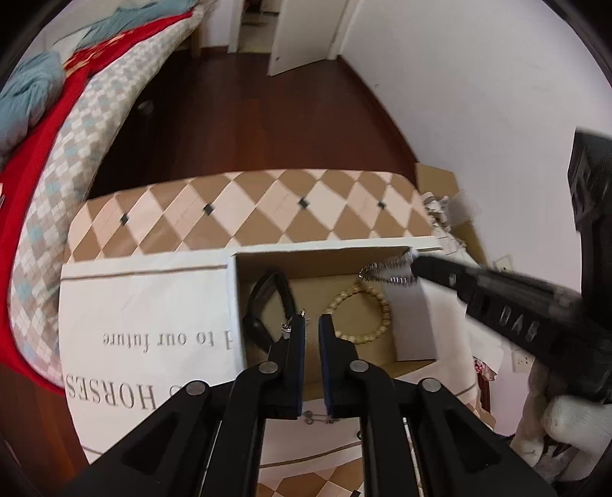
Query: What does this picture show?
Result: A black gripper reaches over an open box holding a beaded bracelet and a black band-like item, on a table with a diamond-patterned cover in a room with a bed.
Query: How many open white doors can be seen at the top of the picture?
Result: One
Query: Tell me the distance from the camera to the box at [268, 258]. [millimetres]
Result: approximately 199mm
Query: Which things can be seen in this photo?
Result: Open box, beaded bracelet, black band-like item, silvery chain-like item, patterned table cover, bed, door, black gripper
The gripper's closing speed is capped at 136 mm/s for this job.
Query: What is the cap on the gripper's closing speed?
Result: 136 mm/s
